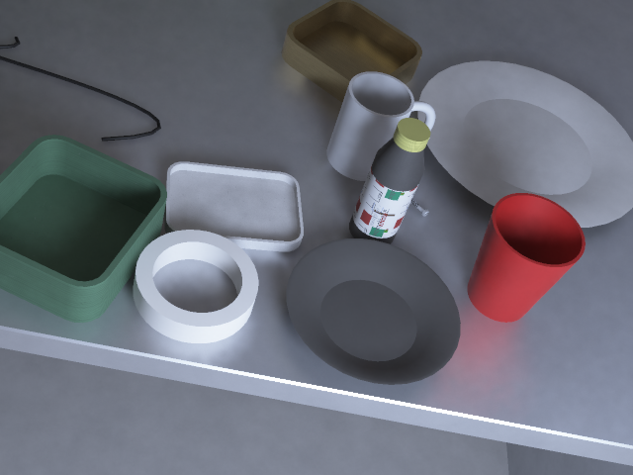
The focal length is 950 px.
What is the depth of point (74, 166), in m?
0.85
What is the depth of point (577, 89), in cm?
113.4
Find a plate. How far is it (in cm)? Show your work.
Pixel: (373, 311)
Opposite edges: (293, 271), (454, 352)
Apparent size = √((454 − 293)² + (352 − 271)²) = 180 px
Real size ≈ 15.6 cm
Depth = focal length × real size ÷ apparent size = 950 × 15.6 ÷ 180 = 82.3 cm
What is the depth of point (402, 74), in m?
1.05
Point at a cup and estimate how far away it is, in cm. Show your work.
Pixel: (516, 276)
Opposite edges: (471, 301), (561, 206)
Apparent size = √((561 − 471)² + (301 − 206)²) = 131 px
Real size ≈ 11.9 cm
Depth = focal length × real size ÷ apparent size = 950 × 11.9 ÷ 131 = 86.3 cm
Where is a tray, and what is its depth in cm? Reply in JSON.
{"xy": [74, 226], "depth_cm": 83.3}
